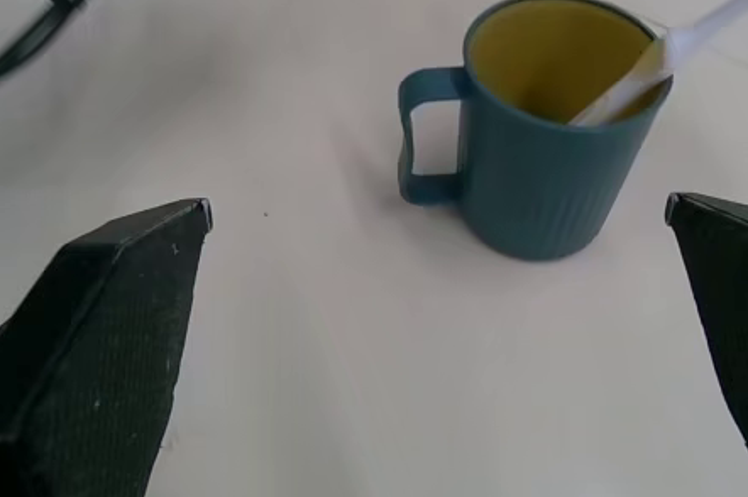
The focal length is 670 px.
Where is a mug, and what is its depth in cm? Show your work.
Position in the image: (537, 180)
Edge pixels: (434, 68), (631, 166)
Apparent span = sqrt((631 - 434)^2 + (166 - 68)^2) = 220 px
Physical span ≈ 8.5 cm
Distance from the camera = focal length * physical span / apparent span = 670 * 8.5 / 220 = 25.9 cm
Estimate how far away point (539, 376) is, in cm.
26.8
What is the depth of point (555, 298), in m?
0.290
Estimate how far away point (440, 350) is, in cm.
27.4
